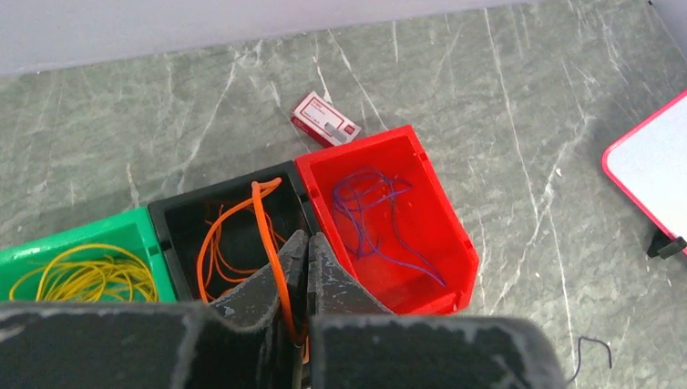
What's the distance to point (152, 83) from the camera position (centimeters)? 40.0
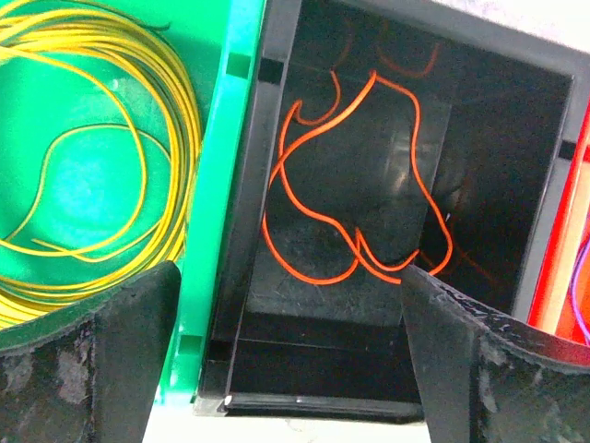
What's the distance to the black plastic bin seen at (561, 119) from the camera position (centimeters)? 13.5
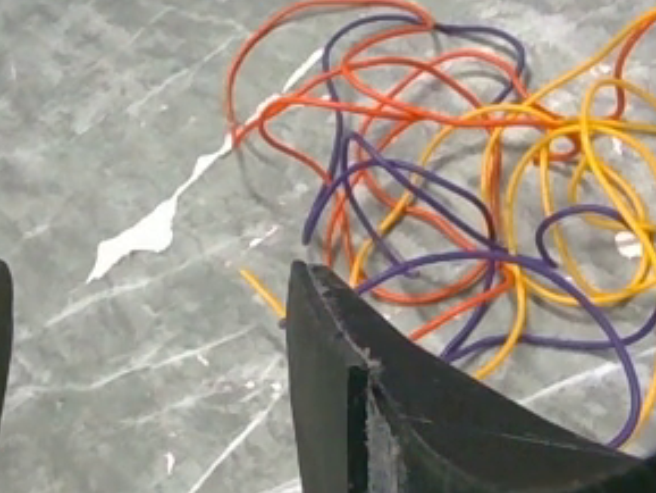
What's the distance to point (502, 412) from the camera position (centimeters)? 9.1
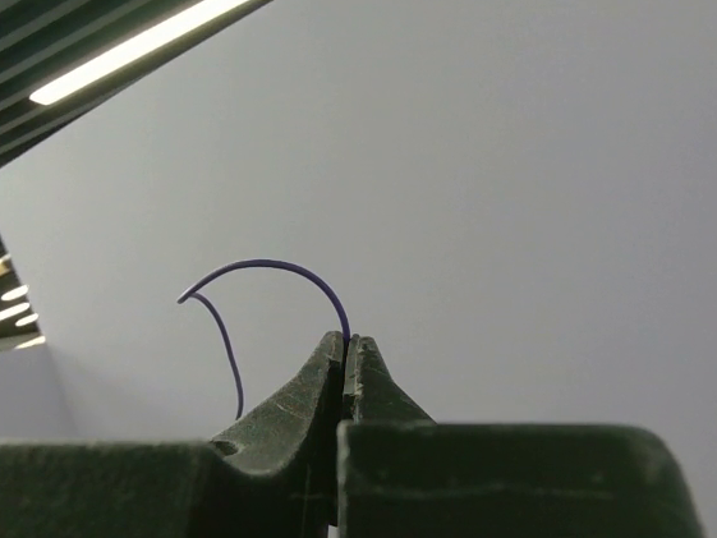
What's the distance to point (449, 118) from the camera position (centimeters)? 68.9
